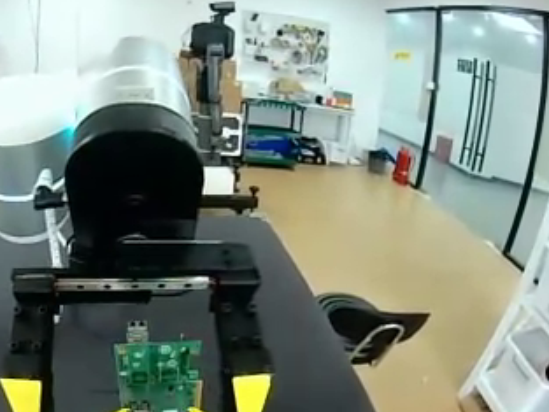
depth reading for point (374,249)	2.53 metres
point (342,174) distance from lens	4.19 metres
distance point (316,23) to point (25,63)	3.21 metres
point (167,325) range from camera	0.47 metres
point (25,63) distance to camera	3.04 metres
front-most of point (239,256), point (316,23)	Point (239,256)
